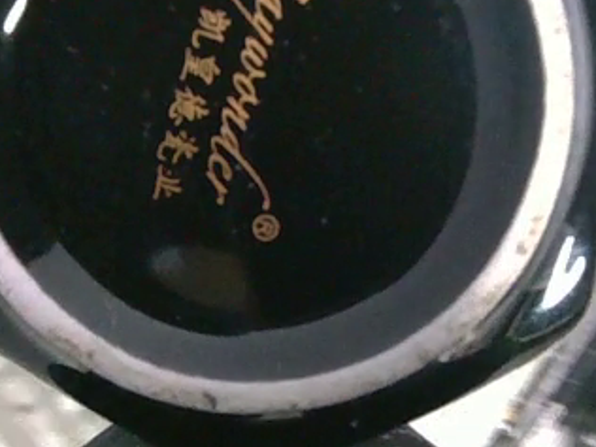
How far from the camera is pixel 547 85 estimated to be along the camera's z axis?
6.6cm

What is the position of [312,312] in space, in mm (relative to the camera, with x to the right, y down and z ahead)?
(1, 9, 72)

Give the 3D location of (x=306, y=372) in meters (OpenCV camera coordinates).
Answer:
(0.001, 0.014, 0.068)

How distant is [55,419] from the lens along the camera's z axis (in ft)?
1.094

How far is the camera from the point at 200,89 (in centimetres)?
7.0

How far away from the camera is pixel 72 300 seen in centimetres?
7.0

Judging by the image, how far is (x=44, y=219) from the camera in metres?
0.071

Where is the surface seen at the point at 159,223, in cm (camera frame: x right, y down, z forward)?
(-1.4, 0.0, 7.2)

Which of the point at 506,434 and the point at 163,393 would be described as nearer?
the point at 163,393

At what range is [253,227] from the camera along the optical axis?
0.072 meters

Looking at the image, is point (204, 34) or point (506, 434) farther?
point (506, 434)

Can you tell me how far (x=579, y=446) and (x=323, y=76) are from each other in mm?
616

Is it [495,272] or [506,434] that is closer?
[495,272]

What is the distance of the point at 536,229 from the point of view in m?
0.068

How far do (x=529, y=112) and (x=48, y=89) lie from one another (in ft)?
0.146

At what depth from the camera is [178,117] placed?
7.1cm

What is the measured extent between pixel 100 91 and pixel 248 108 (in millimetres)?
14

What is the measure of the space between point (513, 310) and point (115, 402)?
0.038 metres

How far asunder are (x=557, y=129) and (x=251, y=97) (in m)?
0.028

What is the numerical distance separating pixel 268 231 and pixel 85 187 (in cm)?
1.8

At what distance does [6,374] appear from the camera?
0.320m
